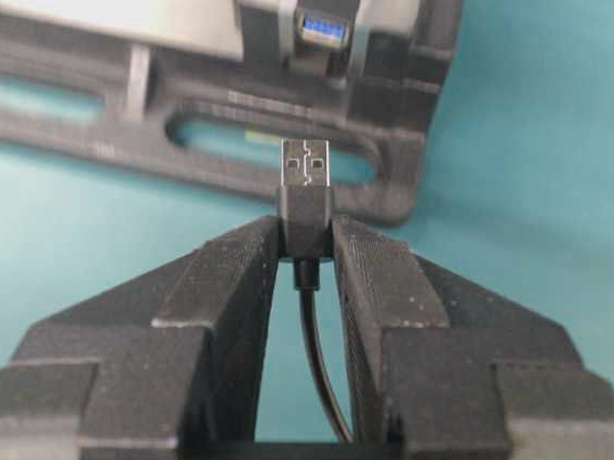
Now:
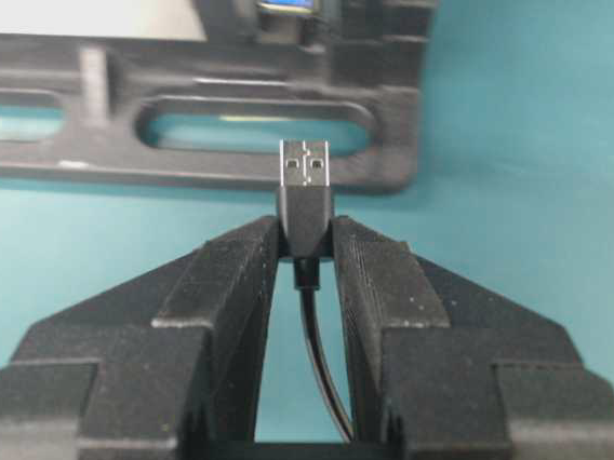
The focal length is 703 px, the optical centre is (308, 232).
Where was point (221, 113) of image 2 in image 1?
[246, 128]
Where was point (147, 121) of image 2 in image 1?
[178, 124]
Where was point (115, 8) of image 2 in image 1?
[168, 18]
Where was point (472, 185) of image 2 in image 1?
[463, 229]
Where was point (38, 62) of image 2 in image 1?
[90, 55]
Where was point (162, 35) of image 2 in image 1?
[206, 47]
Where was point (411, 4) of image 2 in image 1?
[430, 54]
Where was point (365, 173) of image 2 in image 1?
[367, 200]
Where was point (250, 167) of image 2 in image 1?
[263, 178]
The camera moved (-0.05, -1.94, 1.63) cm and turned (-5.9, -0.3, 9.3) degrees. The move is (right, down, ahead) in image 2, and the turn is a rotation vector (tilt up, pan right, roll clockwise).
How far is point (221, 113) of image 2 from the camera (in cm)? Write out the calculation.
In image 1: (246, 128)
Lens distortion: small
Without the rotation = (246, 128) rotated by (5.9, 0.3, -9.3) degrees = (226, 64)
Parallax in y = 64 − 113 = -49 px
Pixels from centre = 64 − 232 = -168 px
Depth = (focal length × move down − pixels from centre × move ahead) ÷ parallax = (703 × (-1.94) − (-168) × 1.63) ÷ (-49) = (-1363.82 − (-273.84)) ÷ (-49) = -1089.98 ÷ (-49) = 22.2 cm
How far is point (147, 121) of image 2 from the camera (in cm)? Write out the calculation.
In image 1: (178, 124)
Lens distortion: small
Without the rotation = (178, 124) rotated by (5.9, 0.3, -9.3) degrees = (157, 72)
Parallax in y = 72 − 121 = -49 px
Pixels from centre = 72 − 232 = -160 px
Depth = (focal length × move down − pixels from centre × move ahead) ÷ parallax = (703 × (-1.94) − (-160) × 1.63) ÷ (-49) = (-1363.82 − (-260.8)) ÷ (-49) = -1103.02 ÷ (-49) = 22.5 cm
